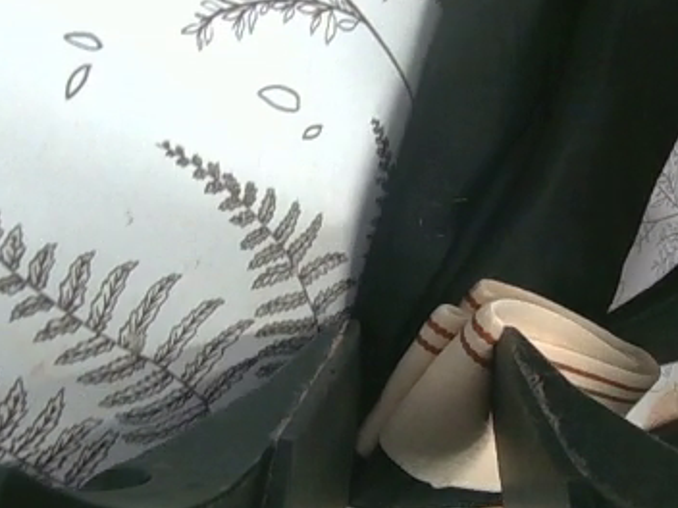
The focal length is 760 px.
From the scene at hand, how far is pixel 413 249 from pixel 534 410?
60mm

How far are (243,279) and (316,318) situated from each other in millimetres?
20

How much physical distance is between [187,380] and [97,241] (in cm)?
3.0

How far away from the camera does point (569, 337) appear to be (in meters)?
0.159

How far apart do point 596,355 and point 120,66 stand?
116 millimetres

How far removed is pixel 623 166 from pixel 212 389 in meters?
0.120

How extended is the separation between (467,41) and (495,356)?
62mm

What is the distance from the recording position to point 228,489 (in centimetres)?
7.1

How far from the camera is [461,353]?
143mm

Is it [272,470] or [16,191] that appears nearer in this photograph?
[272,470]

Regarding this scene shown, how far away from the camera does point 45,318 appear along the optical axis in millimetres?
113

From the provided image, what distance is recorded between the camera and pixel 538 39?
6.16 inches

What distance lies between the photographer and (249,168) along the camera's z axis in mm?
129

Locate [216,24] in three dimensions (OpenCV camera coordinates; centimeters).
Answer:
(-1.9, -3.5, 11.9)

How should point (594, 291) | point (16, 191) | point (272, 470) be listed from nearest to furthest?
point (272, 470) < point (16, 191) < point (594, 291)

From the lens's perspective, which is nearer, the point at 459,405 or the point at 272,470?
the point at 272,470

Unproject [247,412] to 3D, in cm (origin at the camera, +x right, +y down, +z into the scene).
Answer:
(-1.1, 2.0, 9.9)

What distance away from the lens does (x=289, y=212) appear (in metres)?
0.137

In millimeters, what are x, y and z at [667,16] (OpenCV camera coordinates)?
(84, -61, 185)

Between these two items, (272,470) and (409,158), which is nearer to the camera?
(272,470)

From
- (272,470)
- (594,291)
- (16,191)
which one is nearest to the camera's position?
(272,470)

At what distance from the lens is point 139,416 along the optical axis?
12.7 cm

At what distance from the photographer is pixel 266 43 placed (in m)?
0.125
